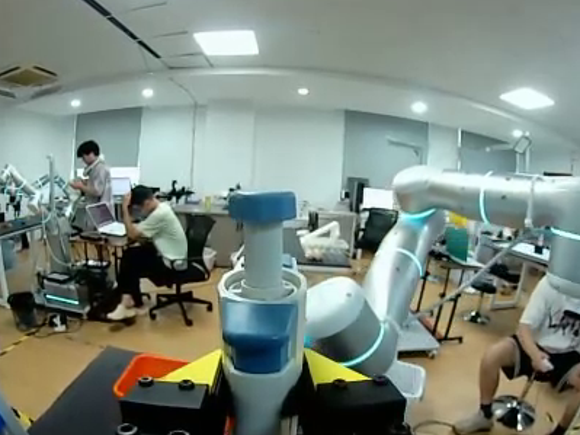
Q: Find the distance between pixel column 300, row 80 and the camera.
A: 3.81 metres
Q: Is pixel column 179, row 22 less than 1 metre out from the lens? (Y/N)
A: N
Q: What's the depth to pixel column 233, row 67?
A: 3.45 metres
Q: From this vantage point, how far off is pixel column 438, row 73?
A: 3.05 metres
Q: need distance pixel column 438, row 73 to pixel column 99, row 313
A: 4.29 metres
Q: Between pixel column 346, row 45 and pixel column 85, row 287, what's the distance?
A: 3.35 metres
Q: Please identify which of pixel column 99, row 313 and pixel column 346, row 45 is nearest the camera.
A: Pixel column 99, row 313
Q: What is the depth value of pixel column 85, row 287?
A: 2.16 metres
